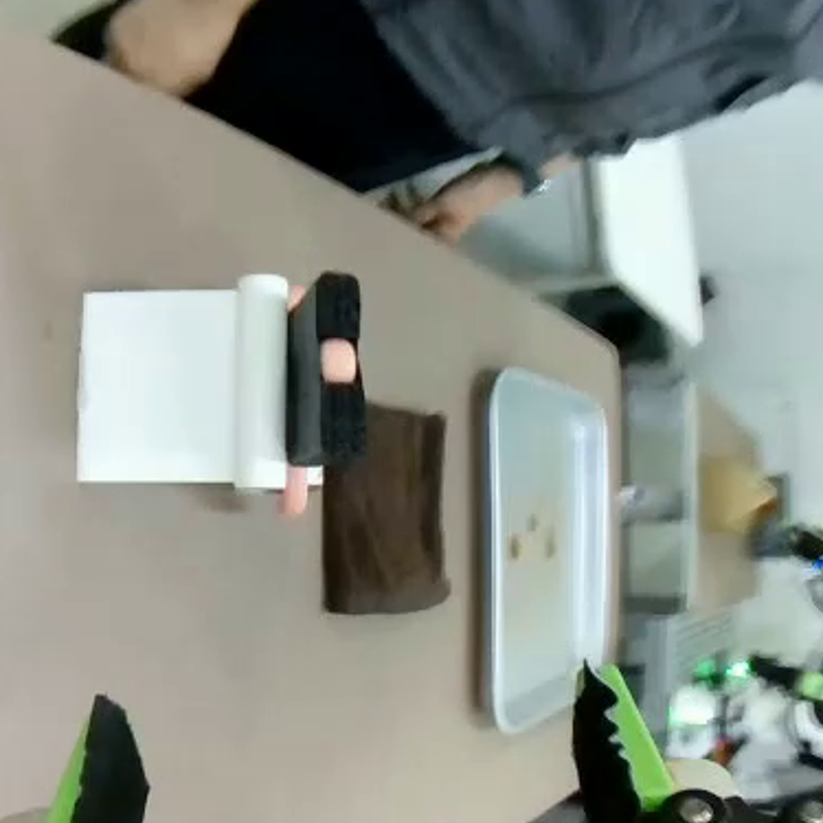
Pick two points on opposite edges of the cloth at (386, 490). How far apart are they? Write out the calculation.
Real size ~ 15.8 cm
Endpoints: (386, 407), (386, 613)
Size in pixels = 613 - 407 = 206 px
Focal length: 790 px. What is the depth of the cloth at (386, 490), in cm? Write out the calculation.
Depth = focal length * real size / size in pixels = 790 * 15.8 / 206 = 60.6 cm
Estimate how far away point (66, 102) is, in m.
0.39
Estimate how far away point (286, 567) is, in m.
0.53
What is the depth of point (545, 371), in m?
0.86
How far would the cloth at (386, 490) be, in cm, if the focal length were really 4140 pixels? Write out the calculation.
Depth = focal length * real size / size in pixels = 4140 * 15.8 / 206 = 317.5 cm
